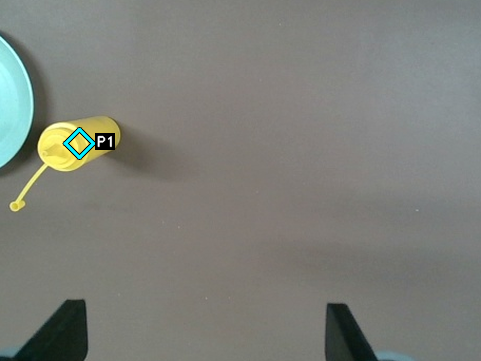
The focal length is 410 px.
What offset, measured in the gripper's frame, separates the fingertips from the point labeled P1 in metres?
Approximately 0.140 meters left, 0.052 meters up and 0.242 meters forward.
